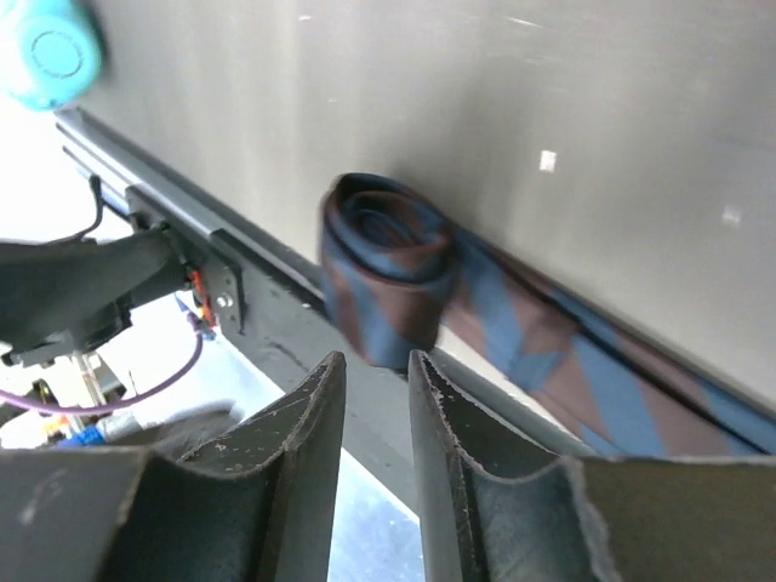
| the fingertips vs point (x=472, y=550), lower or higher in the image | higher |
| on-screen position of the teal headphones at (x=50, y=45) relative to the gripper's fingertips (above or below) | above |
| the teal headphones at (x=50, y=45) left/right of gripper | left |
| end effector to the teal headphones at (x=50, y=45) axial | 30.0 centimeters |
